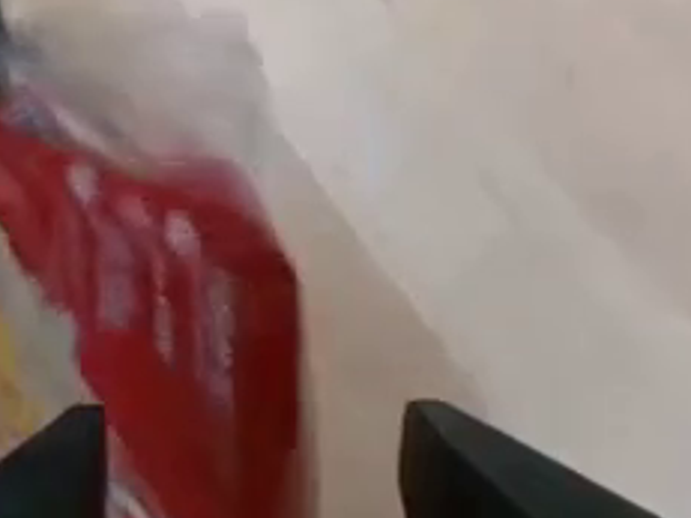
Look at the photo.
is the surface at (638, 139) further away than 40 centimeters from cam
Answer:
No
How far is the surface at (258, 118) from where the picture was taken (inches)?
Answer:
Depth: 11.4 inches.
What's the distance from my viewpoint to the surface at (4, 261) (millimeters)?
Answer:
126 millimeters or so.
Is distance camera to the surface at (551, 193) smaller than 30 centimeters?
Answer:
Yes
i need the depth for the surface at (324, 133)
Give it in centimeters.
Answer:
Roughly 28.0 centimeters.
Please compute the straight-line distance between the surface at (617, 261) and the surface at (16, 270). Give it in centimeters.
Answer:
My estimate is 15.5 centimeters.
